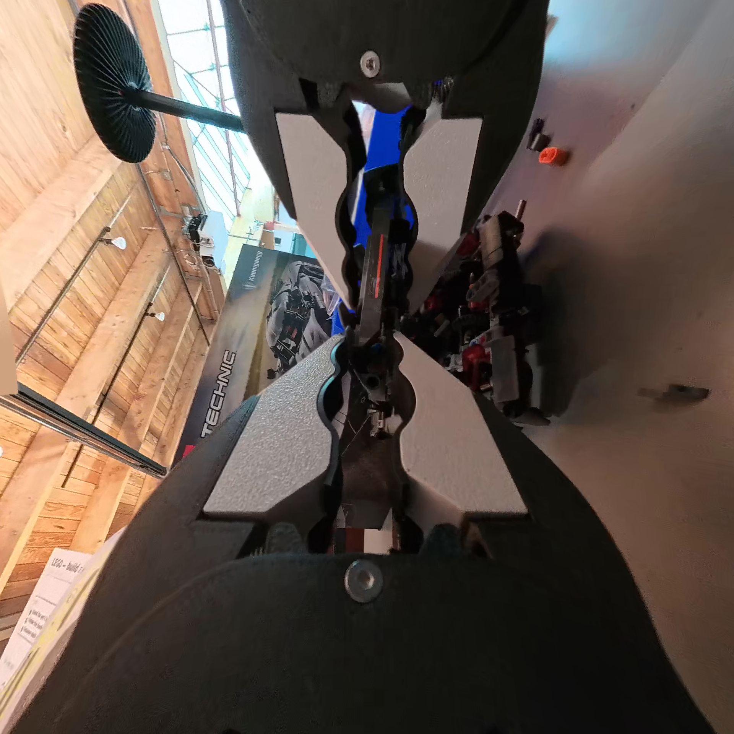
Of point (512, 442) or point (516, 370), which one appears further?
point (516, 370)

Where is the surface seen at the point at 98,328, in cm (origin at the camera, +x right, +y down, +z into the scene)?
(-291.2, -41.3, 334.3)

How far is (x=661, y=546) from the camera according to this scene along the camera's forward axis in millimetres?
105

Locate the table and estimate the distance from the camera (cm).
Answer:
(635, 516), 11.4 cm

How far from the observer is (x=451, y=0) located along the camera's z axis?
0.08 m

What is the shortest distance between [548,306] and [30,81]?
3981mm

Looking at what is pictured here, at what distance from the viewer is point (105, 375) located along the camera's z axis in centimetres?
315.7

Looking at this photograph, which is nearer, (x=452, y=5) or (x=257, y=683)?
(x=257, y=683)

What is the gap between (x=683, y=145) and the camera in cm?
11.5

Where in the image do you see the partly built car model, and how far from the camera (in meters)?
(494,317), 0.164 meters

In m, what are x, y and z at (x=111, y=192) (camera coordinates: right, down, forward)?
(-2.741, -1.875, 3.308)

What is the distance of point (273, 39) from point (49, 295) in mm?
3846

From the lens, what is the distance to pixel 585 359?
0.14 metres

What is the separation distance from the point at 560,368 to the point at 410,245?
0.10 metres

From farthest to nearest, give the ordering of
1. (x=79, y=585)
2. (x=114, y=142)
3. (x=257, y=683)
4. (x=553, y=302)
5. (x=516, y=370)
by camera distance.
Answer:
(x=114, y=142) > (x=79, y=585) > (x=553, y=302) > (x=516, y=370) > (x=257, y=683)

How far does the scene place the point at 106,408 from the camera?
146.05 inches

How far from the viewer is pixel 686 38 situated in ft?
0.39

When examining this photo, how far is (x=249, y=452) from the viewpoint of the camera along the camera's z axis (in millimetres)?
76

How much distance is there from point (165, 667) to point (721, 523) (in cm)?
14.1
